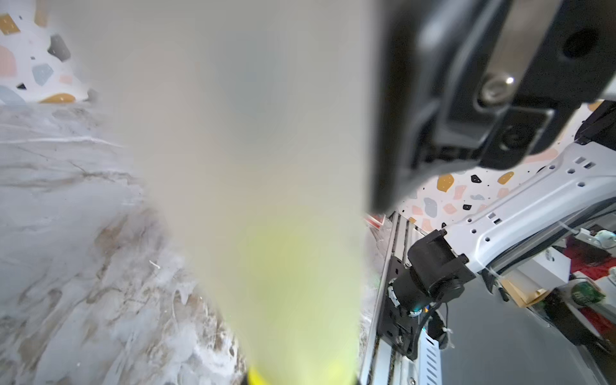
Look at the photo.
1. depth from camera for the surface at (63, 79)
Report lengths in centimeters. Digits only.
44.4
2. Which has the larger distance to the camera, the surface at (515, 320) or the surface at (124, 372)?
surface at (515, 320)
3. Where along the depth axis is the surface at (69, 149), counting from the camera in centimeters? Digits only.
35.8
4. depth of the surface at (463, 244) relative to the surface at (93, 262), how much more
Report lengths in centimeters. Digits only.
7.4
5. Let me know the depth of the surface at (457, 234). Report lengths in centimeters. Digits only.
34.5
